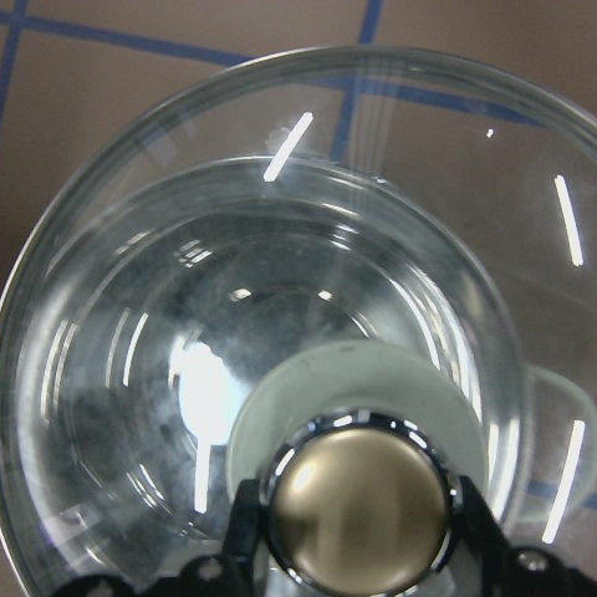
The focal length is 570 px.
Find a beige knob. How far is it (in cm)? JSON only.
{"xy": [361, 509], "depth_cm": 13.4}
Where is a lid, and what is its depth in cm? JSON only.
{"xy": [413, 202], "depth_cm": 23.0}
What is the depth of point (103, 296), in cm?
20.3
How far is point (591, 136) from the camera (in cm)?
18.3
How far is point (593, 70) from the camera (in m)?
0.371
